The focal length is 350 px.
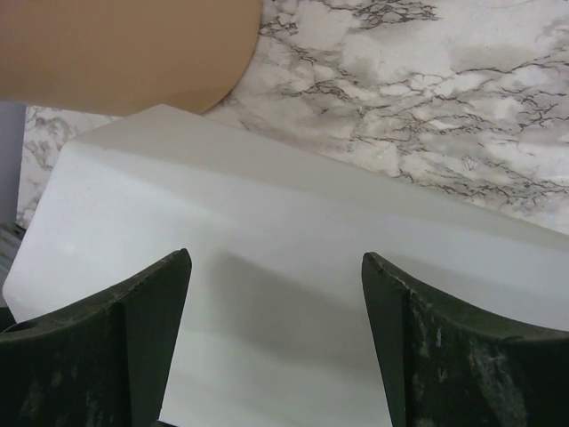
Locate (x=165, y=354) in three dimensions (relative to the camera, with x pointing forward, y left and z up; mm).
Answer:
(123, 43, -49)

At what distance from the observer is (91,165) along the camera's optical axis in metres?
0.186

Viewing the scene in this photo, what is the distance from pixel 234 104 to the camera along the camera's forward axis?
364 millimetres

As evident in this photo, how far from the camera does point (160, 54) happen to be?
25.0 centimetres

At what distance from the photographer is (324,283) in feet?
0.532

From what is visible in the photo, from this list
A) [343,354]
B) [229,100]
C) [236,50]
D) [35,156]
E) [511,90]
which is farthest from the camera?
[35,156]

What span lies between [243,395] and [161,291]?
8.3 centimetres

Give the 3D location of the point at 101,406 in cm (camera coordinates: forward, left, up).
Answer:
(8.1, 4.4, -4.5)

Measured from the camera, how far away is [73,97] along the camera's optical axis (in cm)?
24.6

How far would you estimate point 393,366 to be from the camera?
106mm

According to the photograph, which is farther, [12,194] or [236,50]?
[12,194]

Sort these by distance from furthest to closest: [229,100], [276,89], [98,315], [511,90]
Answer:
[229,100] → [276,89] → [511,90] → [98,315]

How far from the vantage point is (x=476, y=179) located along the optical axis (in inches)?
10.71

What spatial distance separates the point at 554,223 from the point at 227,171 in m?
0.240

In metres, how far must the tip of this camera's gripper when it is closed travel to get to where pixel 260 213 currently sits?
0.029

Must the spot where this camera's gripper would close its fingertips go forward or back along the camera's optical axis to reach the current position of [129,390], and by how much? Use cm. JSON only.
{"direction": "back", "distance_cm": 5.4}

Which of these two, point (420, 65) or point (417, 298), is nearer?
point (417, 298)

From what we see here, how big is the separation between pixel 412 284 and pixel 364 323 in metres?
0.062

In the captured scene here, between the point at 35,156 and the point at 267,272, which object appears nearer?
the point at 267,272

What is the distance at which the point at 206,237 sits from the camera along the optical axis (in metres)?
0.169

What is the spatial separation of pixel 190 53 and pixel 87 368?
257 millimetres

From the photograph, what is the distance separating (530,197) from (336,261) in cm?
18.8

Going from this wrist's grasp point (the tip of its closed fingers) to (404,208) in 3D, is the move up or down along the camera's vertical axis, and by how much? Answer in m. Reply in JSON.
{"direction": "up", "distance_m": 0.023}

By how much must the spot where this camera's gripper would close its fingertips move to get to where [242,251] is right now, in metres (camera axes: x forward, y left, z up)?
(0.017, 0.016, 0.003)

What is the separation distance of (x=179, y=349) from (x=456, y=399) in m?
0.140

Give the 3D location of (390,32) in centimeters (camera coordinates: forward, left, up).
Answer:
(29.0, -8.7, 15.4)

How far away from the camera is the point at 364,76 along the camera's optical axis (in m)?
0.302
